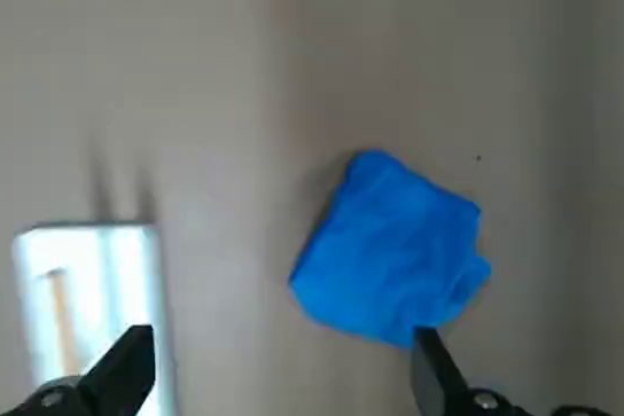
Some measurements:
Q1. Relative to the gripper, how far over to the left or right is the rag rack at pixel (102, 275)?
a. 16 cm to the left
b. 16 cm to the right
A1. a. 16 cm to the left

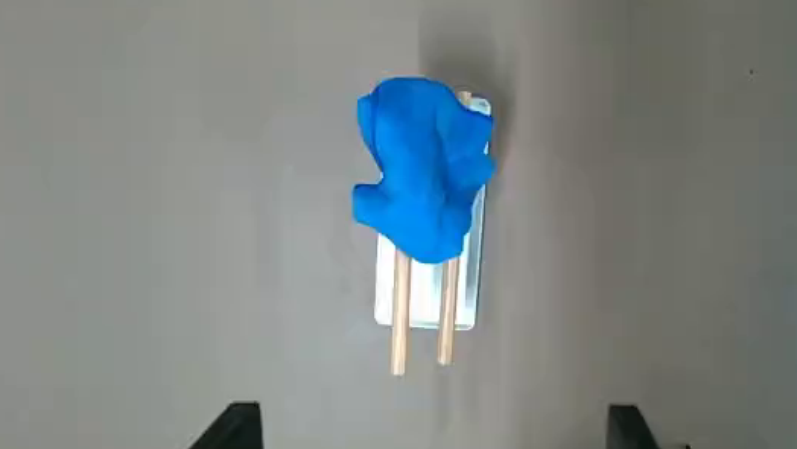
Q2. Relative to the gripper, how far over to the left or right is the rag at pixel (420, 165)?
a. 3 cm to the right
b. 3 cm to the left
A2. b. 3 cm to the left

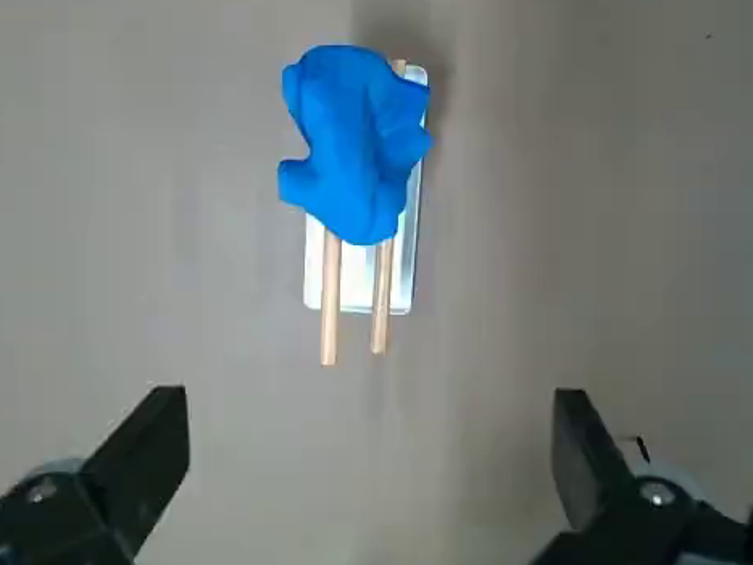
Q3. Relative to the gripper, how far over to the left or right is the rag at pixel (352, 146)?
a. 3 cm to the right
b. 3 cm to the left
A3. b. 3 cm to the left

